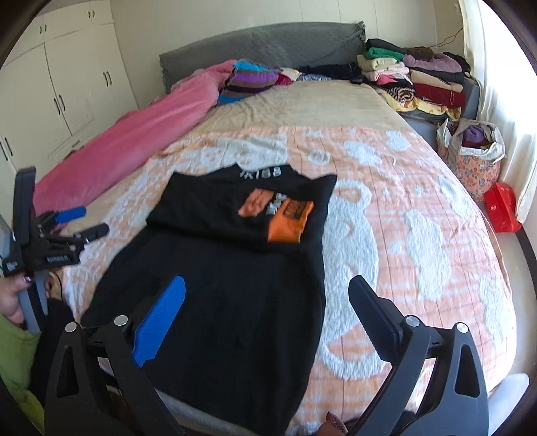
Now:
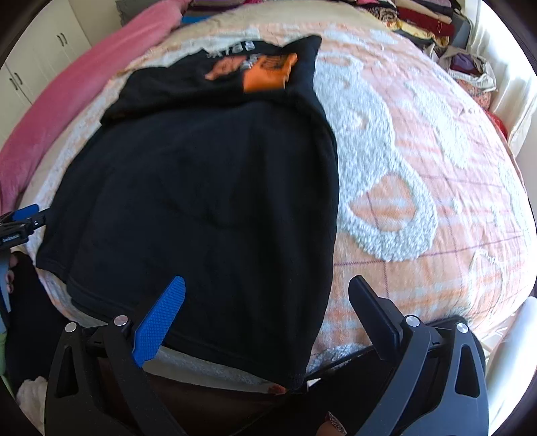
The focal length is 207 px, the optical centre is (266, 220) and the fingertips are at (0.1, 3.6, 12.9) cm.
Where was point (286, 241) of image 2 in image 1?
[282, 365]
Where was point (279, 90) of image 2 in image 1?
[294, 244]
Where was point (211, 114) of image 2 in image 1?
[242, 258]
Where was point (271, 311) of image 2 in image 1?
[269, 399]
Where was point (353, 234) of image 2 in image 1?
[325, 363]
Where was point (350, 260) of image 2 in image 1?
[321, 376]
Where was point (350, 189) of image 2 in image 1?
[330, 334]
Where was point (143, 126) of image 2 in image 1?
[187, 249]
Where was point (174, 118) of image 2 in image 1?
[213, 252]
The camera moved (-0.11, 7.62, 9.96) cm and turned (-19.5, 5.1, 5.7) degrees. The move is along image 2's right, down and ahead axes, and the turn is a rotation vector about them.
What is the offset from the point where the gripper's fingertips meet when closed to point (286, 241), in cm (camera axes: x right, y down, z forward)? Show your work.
Match in image 1: (282, 365)
Lens distortion: too large to triangulate
Depth ≈ 13.9 cm
Right of the camera = (x - centre x) × depth / focal length = (286 - 266) × 13.9 / 207 = 1.3 cm
Down from the camera = (y - centre y) × depth / focal length = (241 - 220) × 13.9 / 207 = 1.4 cm
From the fingertips = (right, down, depth) - fingertips = (1.3, 1.4, 13.9) - (0.1, 3.6, 12.9) = (1.2, -2.2, 1.0) cm
Between the fingers? no
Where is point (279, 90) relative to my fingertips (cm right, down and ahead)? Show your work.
Match in image 1: (294, 244)
Lens distortion: too large to triangulate
Depth ≈ 19.6 cm
Right of the camera ≈ 1.4 cm
Down from the camera ≈ -14.5 cm
From the fingertips = (right, down, depth) - fingertips = (1.4, -14.5, 19.6) - (0.1, 3.6, 12.9) = (1.3, -18.1, 6.7) cm
Between the fingers? no
